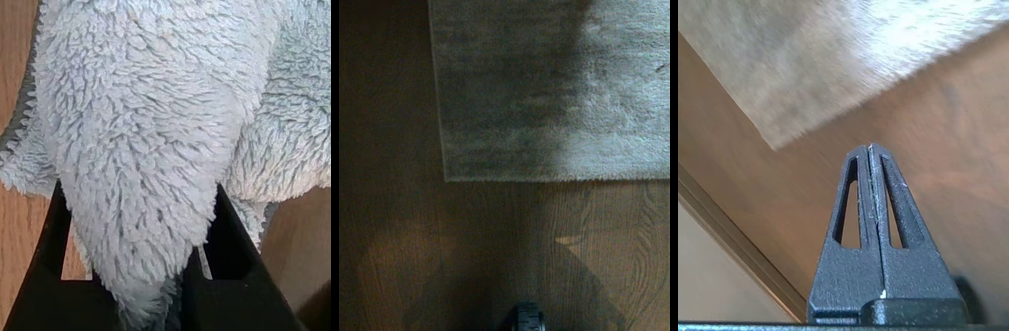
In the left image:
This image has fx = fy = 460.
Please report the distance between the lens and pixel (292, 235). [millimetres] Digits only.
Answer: 566
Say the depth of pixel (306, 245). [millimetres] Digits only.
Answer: 574
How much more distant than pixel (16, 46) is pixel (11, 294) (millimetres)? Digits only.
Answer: 112
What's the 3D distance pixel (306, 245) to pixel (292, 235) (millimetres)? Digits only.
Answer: 23
